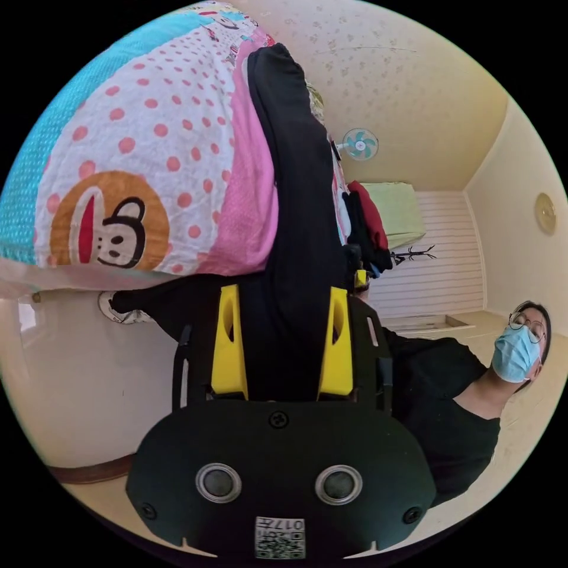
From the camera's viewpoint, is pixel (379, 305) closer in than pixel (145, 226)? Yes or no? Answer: No.
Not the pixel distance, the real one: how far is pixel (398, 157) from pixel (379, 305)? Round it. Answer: 2.3 meters.
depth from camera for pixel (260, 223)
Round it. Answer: 0.2 meters.
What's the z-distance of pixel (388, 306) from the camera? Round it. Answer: 2.5 meters.
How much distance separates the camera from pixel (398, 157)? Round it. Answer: 1.5 meters.
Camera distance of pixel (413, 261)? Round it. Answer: 2.3 meters.
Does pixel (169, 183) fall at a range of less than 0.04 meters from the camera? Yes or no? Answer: No.
